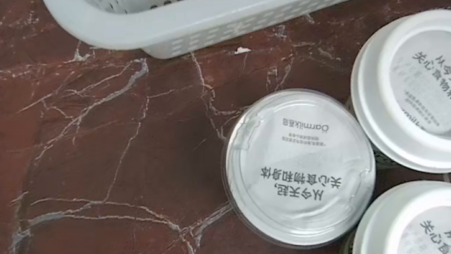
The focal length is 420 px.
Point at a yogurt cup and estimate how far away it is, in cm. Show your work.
Pixel: (298, 164)
Edge pixels: (237, 212), (360, 127)
Apparent size = √((360 − 237)² + (212 − 127)²) = 150 px
True size ≈ 7.2 cm
Depth = focal length × true size ÷ apparent size = 420 × 7.2 ÷ 150 = 20.2 cm
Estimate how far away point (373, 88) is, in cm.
19.1
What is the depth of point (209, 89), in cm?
27.3
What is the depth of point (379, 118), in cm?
19.1
